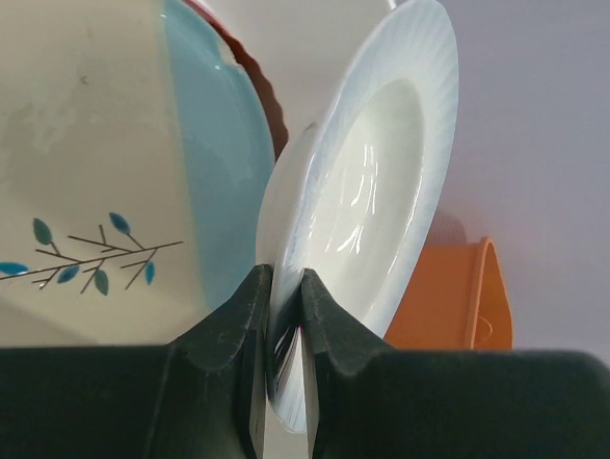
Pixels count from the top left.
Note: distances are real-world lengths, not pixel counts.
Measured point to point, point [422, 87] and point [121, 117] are 15.1 cm apart.
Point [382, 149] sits 20.8 cm from the camera.
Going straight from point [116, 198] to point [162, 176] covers 2.8 cm.
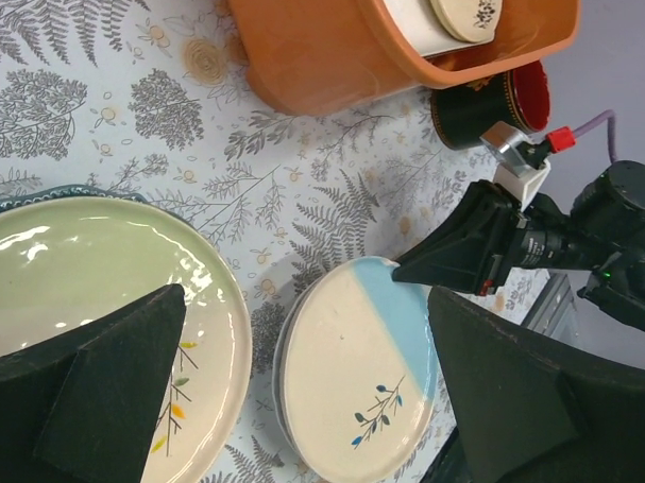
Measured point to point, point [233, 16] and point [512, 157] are 27.7 cm apart.
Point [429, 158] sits 55.5 cm from the camera.
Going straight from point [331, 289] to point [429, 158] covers 27.6 cm.
